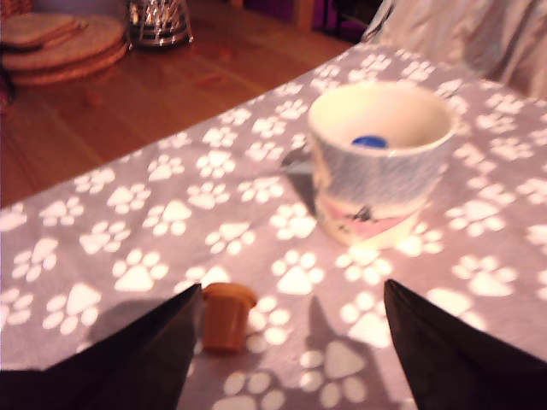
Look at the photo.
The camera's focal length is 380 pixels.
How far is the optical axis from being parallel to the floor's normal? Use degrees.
roughly 49 deg
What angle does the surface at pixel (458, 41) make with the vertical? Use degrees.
roughly 9 deg
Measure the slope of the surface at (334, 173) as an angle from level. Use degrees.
roughly 84 deg
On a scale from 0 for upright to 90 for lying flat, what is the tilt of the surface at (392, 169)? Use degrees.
roughly 5 deg
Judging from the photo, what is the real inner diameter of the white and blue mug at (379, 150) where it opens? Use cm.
roughly 7.7 centimetres
